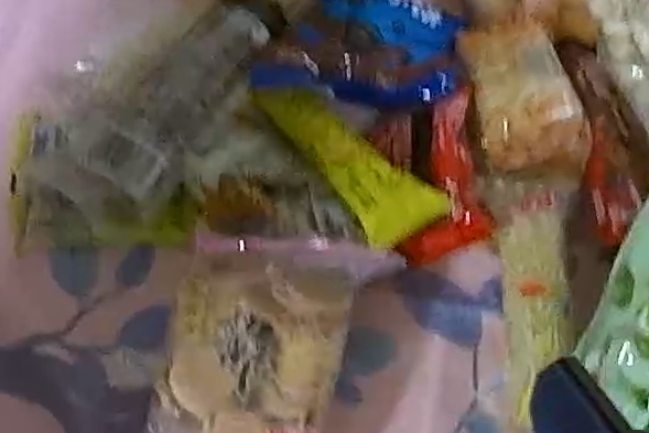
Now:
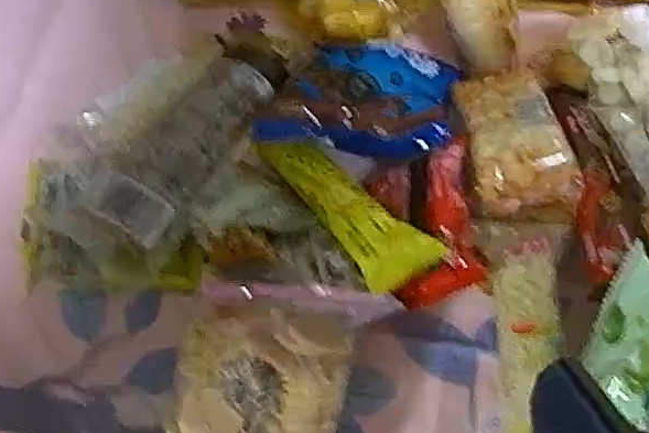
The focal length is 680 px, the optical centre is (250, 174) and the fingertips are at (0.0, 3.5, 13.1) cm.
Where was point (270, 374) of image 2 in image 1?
[266, 332]
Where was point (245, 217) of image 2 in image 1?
[240, 168]
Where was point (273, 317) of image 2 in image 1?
[270, 273]
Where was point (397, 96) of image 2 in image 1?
[399, 45]
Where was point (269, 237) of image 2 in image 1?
[266, 189]
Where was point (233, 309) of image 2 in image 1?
[228, 264]
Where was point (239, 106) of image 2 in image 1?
[235, 53]
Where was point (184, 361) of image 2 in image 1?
[177, 319]
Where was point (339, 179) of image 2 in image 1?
[339, 128]
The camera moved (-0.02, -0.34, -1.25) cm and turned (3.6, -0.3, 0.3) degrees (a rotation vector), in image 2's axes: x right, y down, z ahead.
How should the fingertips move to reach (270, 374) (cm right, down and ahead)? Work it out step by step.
Match in image 1: (266, 332)
Lens distortion: small
Corrected for the turn = (266, 332) rotated by (-3.6, 0.3, -0.3) degrees = (271, 378)
Disparity in y = 378 - 374 = 4 px, too small to triangulate
Estimated depth ≈ 26.6 cm
Right of the camera ≈ 0.8 cm
Down from the camera ≈ 8.1 cm
Offset = (right, down, depth) - fingertips = (0.8, 8.1, 26.6) - (0.0, 3.5, 13.1) = (0.8, 4.6, 13.5) cm
Would the fingertips close on that exact spot? no
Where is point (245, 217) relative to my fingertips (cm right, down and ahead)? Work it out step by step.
Match in image 1: (240, 168)
Lens distortion: small
Corrected for the turn = (240, 168) rotated by (-3.6, 0.3, -0.3) degrees = (244, 211)
Disparity in y = 211 - 217 = -6 px, too small to triangulate
Estimated depth ≈ 30.9 cm
Right of the camera = (x - centre x) · depth / focal length = (245 - 250) · 30.9 / 680 = -0.2 cm
Down from the camera = (y - centre y) · depth / focal length = (217 - 174) · 30.9 / 680 = 2.0 cm
Offset = (right, down, depth) - fingertips = (-0.2, 2.0, 30.9) - (0.0, 3.5, 13.1) = (-0.2, -1.5, 17.8) cm
Would the fingertips close on that exact spot? no
